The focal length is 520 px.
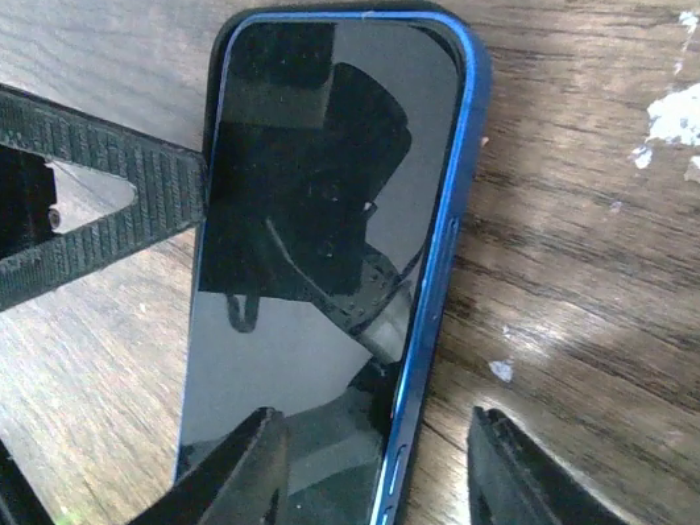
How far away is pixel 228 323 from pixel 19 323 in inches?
8.62

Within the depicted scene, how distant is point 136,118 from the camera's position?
0.189 meters

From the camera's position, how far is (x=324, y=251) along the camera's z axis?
4.16 inches

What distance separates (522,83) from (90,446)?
239 millimetres

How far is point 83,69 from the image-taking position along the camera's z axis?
0.213 metres

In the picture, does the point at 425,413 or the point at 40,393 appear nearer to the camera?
the point at 425,413

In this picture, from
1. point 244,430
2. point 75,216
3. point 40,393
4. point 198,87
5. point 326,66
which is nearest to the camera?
point 244,430

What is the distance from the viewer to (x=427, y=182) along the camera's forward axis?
89mm

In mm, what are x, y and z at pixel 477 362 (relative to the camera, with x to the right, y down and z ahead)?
(27, 21, 108)

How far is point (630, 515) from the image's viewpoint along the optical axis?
0.091 metres

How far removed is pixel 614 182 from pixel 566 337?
3.0 cm

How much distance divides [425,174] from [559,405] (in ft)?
0.169

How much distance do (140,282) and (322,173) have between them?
12.1cm

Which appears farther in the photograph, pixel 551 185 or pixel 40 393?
pixel 40 393

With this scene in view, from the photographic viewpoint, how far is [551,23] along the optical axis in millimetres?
92

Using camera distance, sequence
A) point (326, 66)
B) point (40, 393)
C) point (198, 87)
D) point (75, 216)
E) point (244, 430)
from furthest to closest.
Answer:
point (40, 393)
point (75, 216)
point (198, 87)
point (326, 66)
point (244, 430)

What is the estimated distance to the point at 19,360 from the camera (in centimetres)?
29.1

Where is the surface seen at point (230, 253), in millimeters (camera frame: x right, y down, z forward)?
(-29, -2, 126)

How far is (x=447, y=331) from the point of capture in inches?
4.42

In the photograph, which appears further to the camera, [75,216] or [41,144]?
[75,216]

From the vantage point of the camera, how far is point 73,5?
21.5 cm

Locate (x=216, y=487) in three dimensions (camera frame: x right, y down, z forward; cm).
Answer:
(-1.6, 2.8, 6.4)

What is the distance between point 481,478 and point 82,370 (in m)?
0.209
